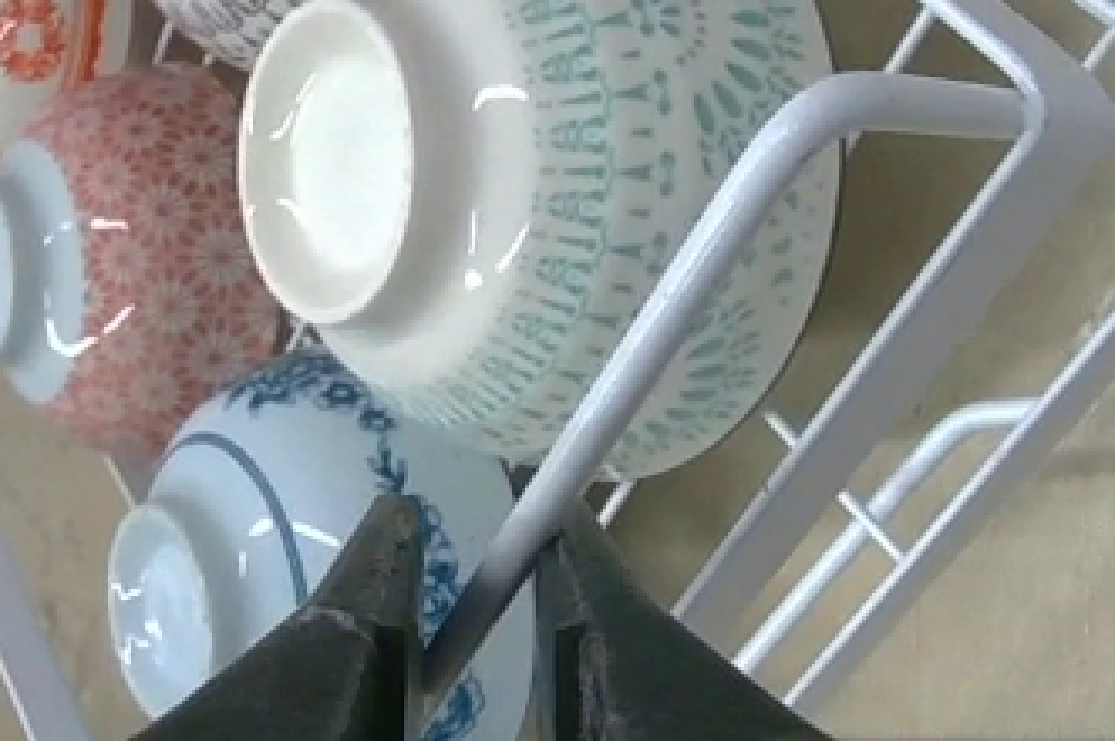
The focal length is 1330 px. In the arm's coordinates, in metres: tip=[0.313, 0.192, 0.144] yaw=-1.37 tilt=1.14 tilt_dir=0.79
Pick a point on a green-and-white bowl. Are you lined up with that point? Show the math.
Green-and-white bowl: pixel (574, 129)
Going straight down, the gripper lands at: (1069, 451)
Error right in the image ≈ -0.027 m
Error up in the image ≈ 0.050 m
Image right, in the arm's axes = (cos(yaw), sin(yaw)) = (cos(-1.37), sin(-1.37)) = (0.199, -0.980)
Image up, in the arm's axes = (-sin(yaw), cos(yaw)) = (0.980, 0.199)
Move = error right × image right + error up × image up = -0.027 × (0.199, -0.980) + 0.050 × (0.980, 0.199) = (0.044, 0.036) m
New position = tip + move = (0.313, 0.192) + (0.044, 0.036) = (0.357, 0.228) m
Length of the move = √(0.044² + 0.036²) = 0.057 m
Lined up (within 0.02 m)? 0.057 ≥ 0.02, so no
